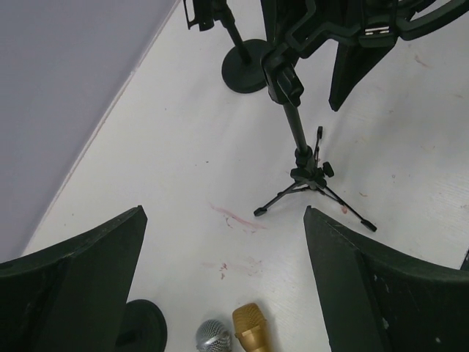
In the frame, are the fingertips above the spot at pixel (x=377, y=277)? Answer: Yes
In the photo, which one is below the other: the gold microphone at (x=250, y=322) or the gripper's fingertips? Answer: The gold microphone at (x=250, y=322)
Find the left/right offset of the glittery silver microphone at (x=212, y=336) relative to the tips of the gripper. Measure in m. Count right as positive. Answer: -0.026
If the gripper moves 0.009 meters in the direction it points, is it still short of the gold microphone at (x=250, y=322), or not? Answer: Yes
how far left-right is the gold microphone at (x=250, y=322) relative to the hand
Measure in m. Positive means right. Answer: +0.025
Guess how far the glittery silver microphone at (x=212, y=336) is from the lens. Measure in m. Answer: 0.398
